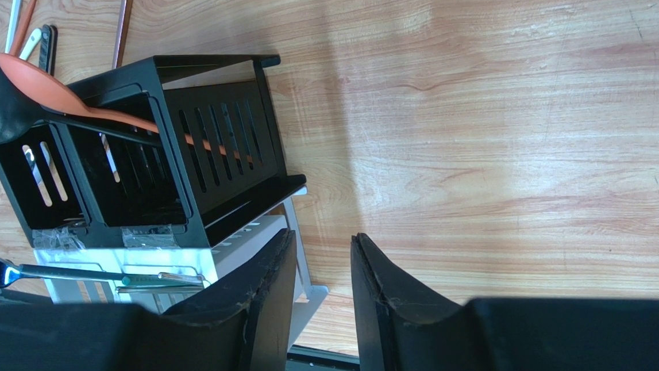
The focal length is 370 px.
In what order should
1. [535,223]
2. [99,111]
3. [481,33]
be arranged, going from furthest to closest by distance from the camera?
[535,223], [481,33], [99,111]

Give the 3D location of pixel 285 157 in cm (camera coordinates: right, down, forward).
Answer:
(-3.9, -2.4, 32.7)

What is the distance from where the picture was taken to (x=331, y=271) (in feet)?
1.132

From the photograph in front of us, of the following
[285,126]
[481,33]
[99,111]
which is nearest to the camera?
[99,111]

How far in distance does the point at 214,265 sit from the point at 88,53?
305 mm

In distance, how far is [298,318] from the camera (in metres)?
0.318

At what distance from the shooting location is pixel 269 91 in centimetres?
31.3

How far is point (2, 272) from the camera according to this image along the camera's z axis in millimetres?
268

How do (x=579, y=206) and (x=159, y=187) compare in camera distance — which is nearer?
(x=579, y=206)

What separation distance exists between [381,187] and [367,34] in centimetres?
11.6

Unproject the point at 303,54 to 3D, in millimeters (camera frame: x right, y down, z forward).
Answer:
(-21, -103, 292)

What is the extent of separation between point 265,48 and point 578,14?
0.708ft

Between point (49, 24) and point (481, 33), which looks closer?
point (481, 33)

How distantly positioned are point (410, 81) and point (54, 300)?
0.335 m

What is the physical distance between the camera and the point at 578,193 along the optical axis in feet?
0.816

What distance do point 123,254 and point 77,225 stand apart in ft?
0.156

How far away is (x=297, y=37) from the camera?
0.951 feet

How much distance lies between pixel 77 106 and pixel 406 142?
21.4 centimetres

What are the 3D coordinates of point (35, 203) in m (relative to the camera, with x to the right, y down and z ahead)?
(-0.233, 0.015, 0.286)

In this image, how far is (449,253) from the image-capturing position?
29.6cm

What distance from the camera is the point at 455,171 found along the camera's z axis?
0.903 ft

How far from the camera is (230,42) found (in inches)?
12.33

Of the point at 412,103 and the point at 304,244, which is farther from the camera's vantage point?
the point at 304,244
